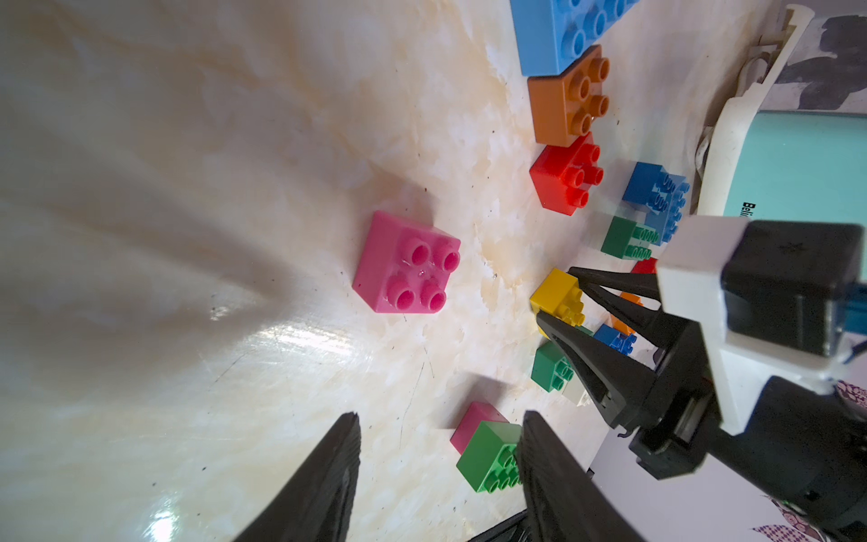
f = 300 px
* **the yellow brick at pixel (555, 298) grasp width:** 3 cm
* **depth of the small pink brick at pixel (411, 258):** 10 cm
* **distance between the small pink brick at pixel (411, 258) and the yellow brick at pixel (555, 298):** 15 cm
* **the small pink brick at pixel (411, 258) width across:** 3 cm
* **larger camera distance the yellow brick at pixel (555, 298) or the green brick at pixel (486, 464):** the yellow brick
